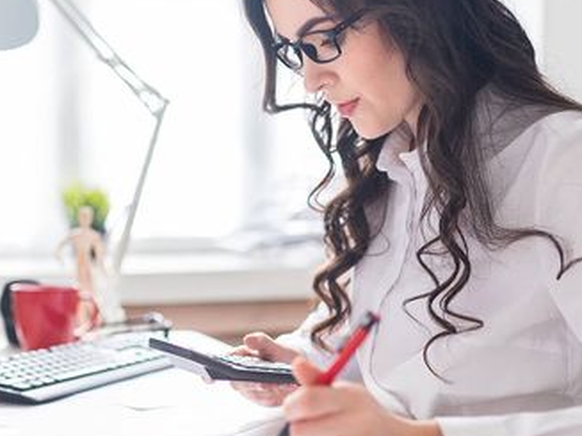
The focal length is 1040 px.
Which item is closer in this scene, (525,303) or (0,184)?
(525,303)

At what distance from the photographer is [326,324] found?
1.32 metres

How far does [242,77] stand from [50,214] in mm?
650

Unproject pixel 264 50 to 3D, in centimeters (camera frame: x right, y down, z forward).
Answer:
(-3, -21, 132)

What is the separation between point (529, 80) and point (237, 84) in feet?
5.76

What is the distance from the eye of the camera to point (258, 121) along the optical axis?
2.85 metres

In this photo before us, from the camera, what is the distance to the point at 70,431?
3.30 ft

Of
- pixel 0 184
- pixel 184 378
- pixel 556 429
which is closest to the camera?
pixel 556 429

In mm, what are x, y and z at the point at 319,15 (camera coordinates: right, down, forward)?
(29, -215, 1116)

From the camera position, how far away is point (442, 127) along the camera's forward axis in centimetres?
111

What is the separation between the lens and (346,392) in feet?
2.46

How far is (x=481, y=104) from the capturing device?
1136 millimetres

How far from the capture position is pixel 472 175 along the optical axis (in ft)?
3.57

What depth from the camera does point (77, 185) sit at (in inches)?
96.3

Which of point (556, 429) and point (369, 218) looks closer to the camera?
point (556, 429)

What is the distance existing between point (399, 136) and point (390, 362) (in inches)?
10.8

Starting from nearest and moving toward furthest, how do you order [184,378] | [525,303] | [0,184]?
[525,303] < [184,378] < [0,184]

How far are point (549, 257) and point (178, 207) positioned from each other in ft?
6.12

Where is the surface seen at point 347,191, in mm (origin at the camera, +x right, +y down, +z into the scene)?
(72, -34, 1353)

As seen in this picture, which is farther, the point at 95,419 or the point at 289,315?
the point at 289,315

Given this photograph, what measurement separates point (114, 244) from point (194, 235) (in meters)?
0.78

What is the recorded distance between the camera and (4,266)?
2.46 meters

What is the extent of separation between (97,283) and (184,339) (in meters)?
0.22
